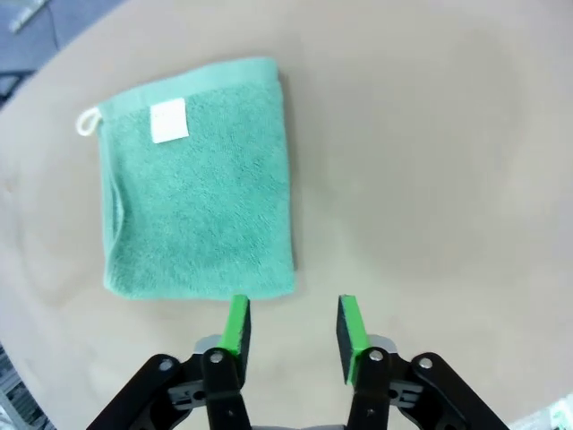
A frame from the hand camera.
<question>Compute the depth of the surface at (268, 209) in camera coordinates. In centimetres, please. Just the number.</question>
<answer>25.3</answer>
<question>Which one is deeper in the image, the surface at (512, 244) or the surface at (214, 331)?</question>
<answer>surface at (214, 331)</answer>
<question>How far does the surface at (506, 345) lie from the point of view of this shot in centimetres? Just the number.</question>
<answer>26.0</answer>
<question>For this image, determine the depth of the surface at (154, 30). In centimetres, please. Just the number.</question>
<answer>24.0</answer>
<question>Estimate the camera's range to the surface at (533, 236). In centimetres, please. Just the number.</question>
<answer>23.2</answer>
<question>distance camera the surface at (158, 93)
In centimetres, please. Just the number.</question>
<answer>24.7</answer>
